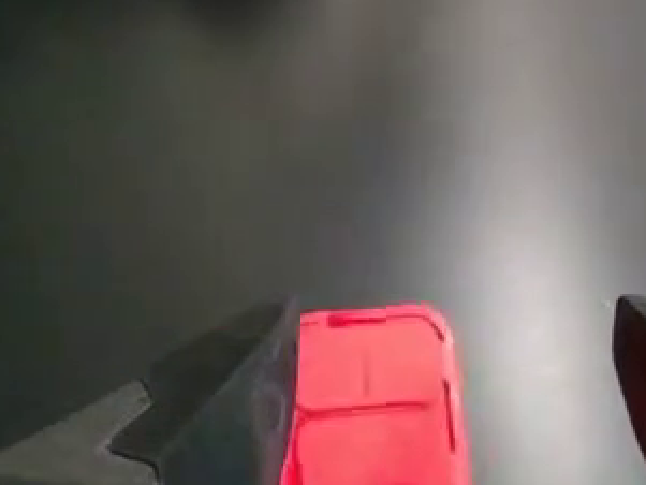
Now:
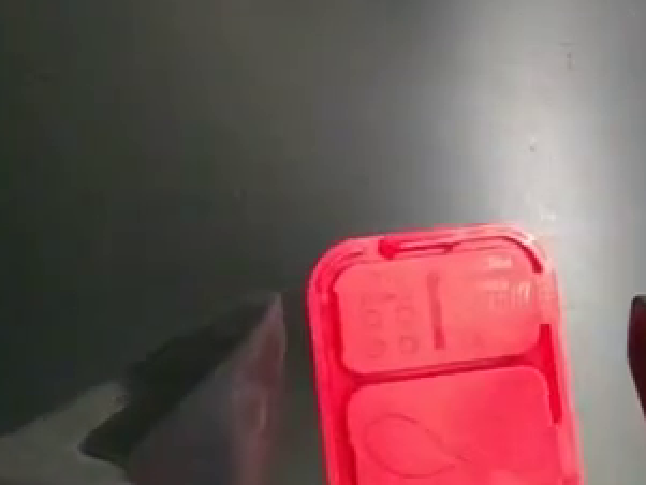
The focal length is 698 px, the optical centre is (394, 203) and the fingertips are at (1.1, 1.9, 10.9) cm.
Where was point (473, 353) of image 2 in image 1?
[392, 398]
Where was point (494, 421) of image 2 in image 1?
[407, 451]
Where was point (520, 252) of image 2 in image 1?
[429, 327]
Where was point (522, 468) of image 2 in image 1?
out of view
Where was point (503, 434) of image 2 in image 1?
[412, 461]
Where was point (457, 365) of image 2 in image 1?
[381, 408]
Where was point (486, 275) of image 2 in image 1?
[404, 342]
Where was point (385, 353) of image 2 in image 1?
[328, 395]
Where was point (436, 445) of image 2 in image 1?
[363, 467]
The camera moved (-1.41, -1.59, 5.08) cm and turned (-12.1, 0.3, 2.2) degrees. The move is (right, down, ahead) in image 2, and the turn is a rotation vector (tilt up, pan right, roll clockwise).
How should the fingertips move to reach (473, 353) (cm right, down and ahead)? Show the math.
Same point in image 1: (392, 398)
Lens distortion: small
Without the rotation = (392, 398) rotated by (12.1, -0.3, -2.2) degrees = (393, 246)
Shift in y = 246 - 353 = -107 px
Pixels from centre = 246 - 203 = 43 px
Depth = (focal length * move down - pixels from centre * move ahead) / shift = (698 * (-1.59) - 43 * 5.08) / (-107) = (-1109.82 - 218.44) / (-107) = -1328.26 / (-107) = 12.4 cm
Right of the camera = (x - centre x) * depth / focal length = (473 - 394) * 12.4 / 698 = 1.4 cm
Down from the camera = (y - centre y) * depth / focal length = (353 - 203) * 12.4 / 698 = 2.7 cm
Offset = (right, down, depth) - fingertips = (1.4, 2.7, 12.4) - (1.1, 1.9, 10.9) = (0.3, 0.8, 1.5) cm
Would the fingertips close on that exact spot? maybe
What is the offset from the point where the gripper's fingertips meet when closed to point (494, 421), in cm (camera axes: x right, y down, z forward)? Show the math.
Same point in image 1: (407, 451)
Lens distortion: small
Without the rotation = (407, 451) rotated by (12.1, -0.3, -2.2) degrees = (409, 294)
Shift in y = 294 - 421 = -127 px
Pixels from centre = 294 - 203 = 91 px
Depth = (focal length * move down - pixels from centre * move ahead) / shift = (698 * (-1.59) - 91 * 5.08) / (-127) = (-1109.82 - 462.28) / (-127) = -1572.1 / (-127) = 12.4 cm
Right of the camera = (x - centre x) * depth / focal length = (494 - 394) * 12.4 / 698 = 1.8 cm
Down from the camera = (y - centre y) * depth / focal length = (421 - 203) * 12.4 / 698 = 3.9 cm
Offset = (right, down, depth) - fingertips = (1.8, 3.9, 12.4) - (1.1, 1.9, 10.9) = (0.7, 2.0, 1.5) cm
Would the fingertips close on that exact spot? no
